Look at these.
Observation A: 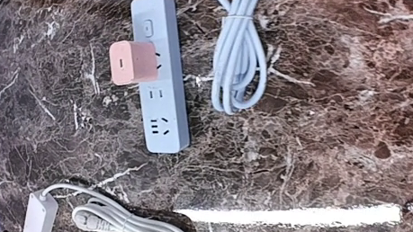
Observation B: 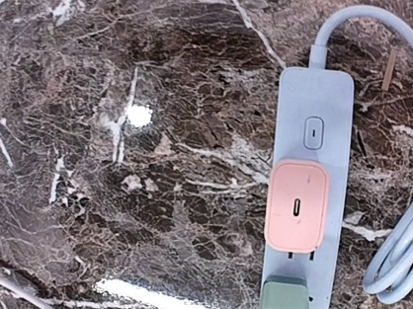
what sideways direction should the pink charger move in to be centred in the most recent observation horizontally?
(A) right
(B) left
(B) left
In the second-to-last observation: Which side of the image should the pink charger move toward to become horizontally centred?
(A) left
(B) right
(B) right
